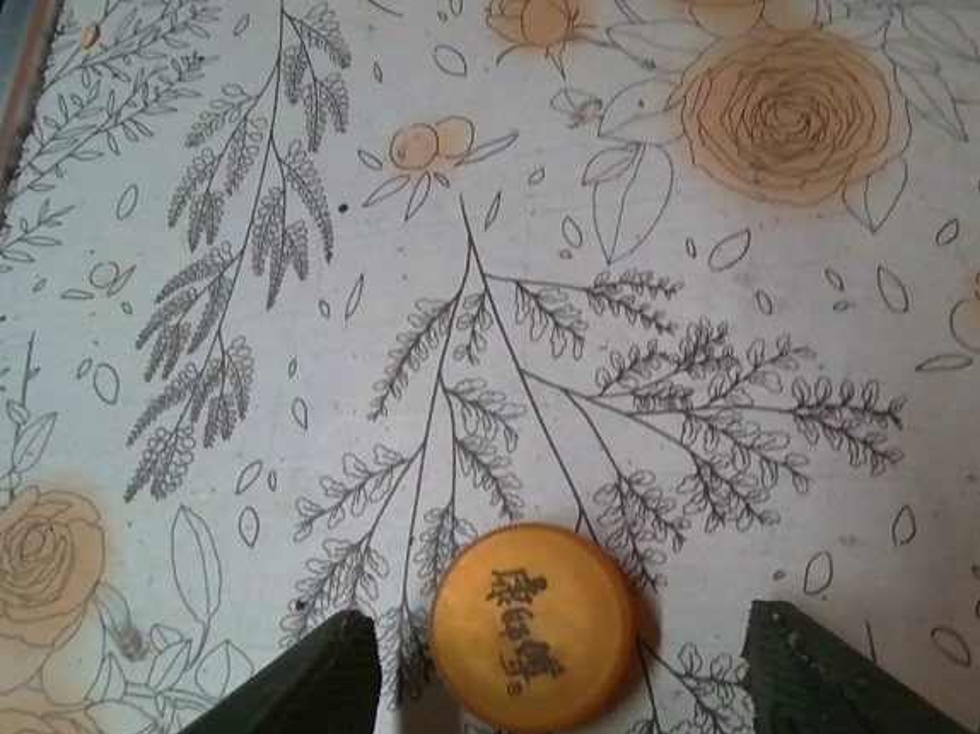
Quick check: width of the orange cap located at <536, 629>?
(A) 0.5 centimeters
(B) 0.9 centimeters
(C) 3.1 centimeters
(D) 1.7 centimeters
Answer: C
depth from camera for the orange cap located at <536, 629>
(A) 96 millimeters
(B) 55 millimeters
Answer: A
